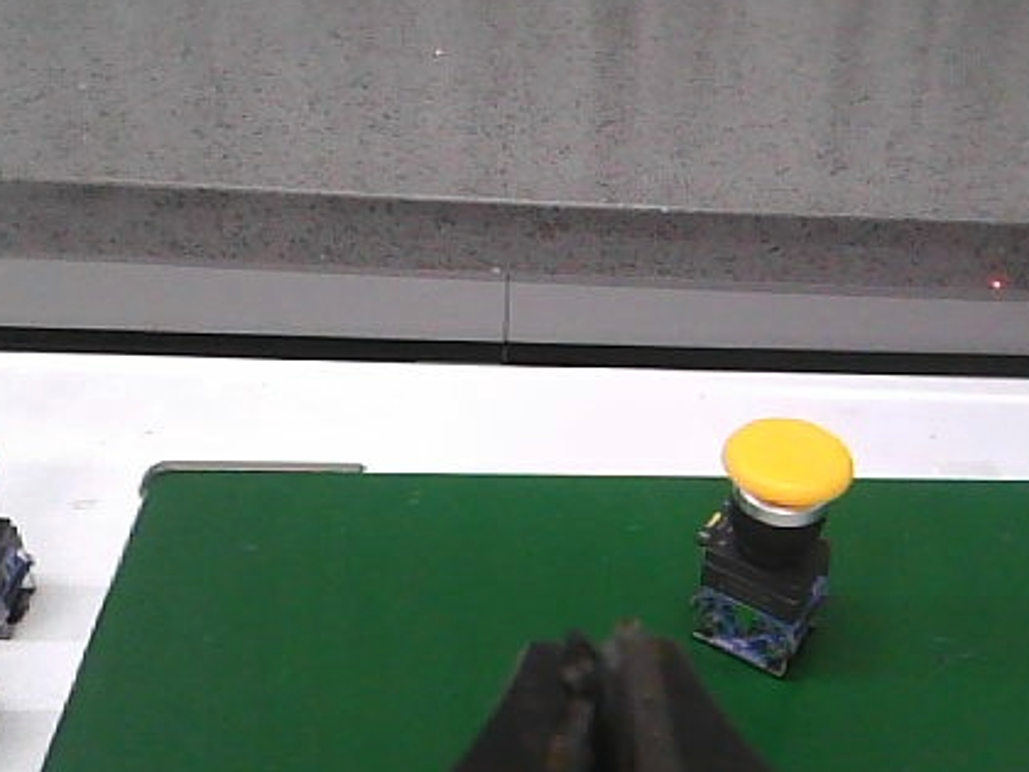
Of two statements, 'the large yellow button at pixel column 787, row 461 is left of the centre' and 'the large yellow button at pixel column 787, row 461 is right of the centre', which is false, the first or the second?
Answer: the first
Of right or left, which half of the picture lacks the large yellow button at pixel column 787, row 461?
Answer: left
